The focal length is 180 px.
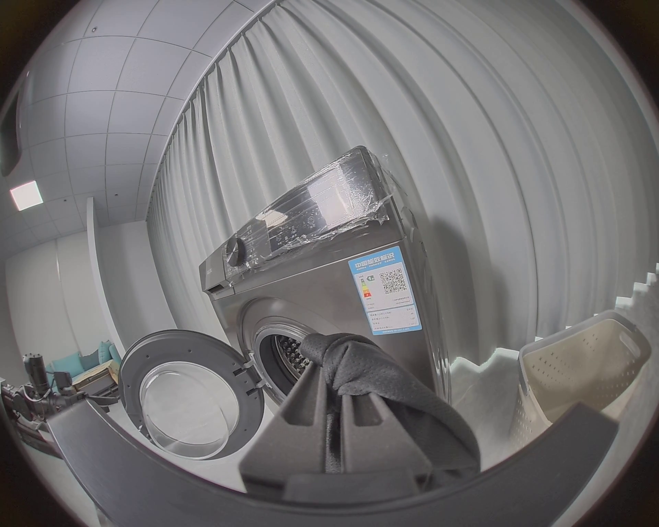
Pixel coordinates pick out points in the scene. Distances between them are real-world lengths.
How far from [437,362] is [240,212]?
1.255 meters

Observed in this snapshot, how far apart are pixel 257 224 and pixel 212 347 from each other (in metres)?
0.379

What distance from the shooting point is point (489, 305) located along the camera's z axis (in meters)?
0.577

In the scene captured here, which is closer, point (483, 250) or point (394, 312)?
point (394, 312)

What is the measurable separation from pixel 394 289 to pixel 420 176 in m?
0.634

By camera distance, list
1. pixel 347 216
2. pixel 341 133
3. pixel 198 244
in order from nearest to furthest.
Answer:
pixel 347 216 → pixel 341 133 → pixel 198 244

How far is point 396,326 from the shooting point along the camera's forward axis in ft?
0.715

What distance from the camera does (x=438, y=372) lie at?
0.704 feet

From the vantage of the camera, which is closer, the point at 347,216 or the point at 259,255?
the point at 347,216

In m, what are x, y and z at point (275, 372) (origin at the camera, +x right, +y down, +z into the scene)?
(-0.166, 0.333, 0.477)

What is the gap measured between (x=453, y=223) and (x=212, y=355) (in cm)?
90.9

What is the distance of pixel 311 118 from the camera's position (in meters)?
0.703

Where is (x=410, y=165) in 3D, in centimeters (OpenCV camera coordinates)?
(33.4, -40.5, 64.5)

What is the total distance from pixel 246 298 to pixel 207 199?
1.357m

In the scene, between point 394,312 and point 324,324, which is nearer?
point 394,312

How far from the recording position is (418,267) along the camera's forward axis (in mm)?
209

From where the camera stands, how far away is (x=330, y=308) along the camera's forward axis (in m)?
0.264

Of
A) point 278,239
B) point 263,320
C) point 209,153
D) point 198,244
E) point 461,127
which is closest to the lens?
point 278,239

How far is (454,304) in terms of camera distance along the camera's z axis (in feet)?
2.215

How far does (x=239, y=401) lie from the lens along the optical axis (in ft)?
1.357

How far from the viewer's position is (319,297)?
26.9 cm

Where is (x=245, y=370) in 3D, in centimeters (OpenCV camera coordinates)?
(-25.0, 31.7, 44.8)

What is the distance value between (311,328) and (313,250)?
0.151 meters
